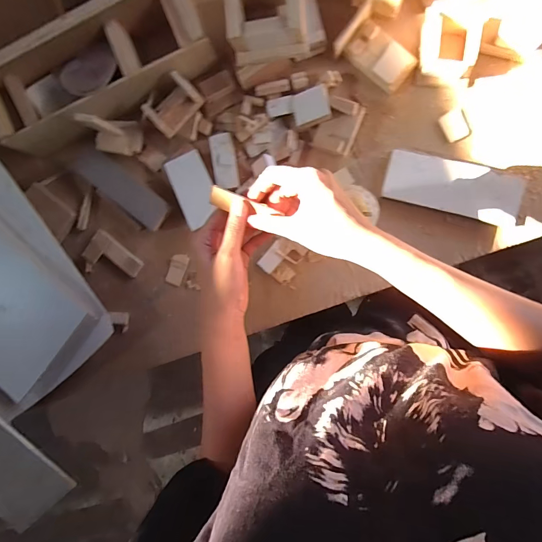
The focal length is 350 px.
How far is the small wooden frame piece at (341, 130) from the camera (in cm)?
50.7
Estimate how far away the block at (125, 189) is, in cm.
53.6
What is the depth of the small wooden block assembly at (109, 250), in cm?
56.1
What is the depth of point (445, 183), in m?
0.494
